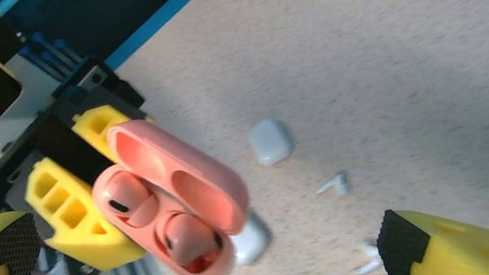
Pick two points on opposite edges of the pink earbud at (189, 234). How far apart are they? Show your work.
Real size ≈ 1.5 cm
Edges: (179, 214), (200, 256)
Size in the image = √((200 − 179)² + (256 − 214)²) = 47 px
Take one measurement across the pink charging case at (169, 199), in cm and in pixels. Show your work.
Real size ≈ 4.1 cm
Edges: (143, 247), (197, 150)
Size in the image = √((197 − 143)² + (247 − 150)²) = 111 px
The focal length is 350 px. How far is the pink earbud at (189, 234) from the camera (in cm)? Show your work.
Distance from the camera = focal length × real size / size in the image = 350 × 1.5 / 47 = 11.2 cm
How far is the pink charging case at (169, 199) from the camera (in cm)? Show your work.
Distance from the camera = focal length × real size / size in the image = 350 × 4.1 / 111 = 12.9 cm
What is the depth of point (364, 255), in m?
0.33
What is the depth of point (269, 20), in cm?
57.0
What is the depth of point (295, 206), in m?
0.39
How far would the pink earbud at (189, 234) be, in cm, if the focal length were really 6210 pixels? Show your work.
Distance from the camera = focal length × real size / size in the image = 6210 × 1.5 / 47 = 198.2 cm
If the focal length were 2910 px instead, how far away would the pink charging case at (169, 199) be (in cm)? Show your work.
Distance from the camera = focal length × real size / size in the image = 2910 × 4.1 / 111 = 107.5 cm
